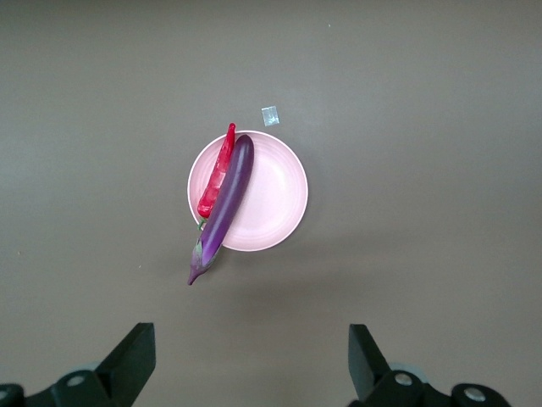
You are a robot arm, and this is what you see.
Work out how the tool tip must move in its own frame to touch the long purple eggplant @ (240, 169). Go 42 millimetres to the left, 90 millimetres up and 356 millimetres forward.
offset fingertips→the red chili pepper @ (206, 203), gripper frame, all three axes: 100 millimetres to the left, 35 millimetres up and 374 millimetres forward.
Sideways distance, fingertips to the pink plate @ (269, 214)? Estimate: 3 millimetres to the right.
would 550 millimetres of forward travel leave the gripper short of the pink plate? no
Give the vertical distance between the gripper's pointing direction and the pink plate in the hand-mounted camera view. That's 16 millimetres up, gripper frame.
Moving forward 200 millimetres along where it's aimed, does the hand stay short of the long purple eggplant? yes
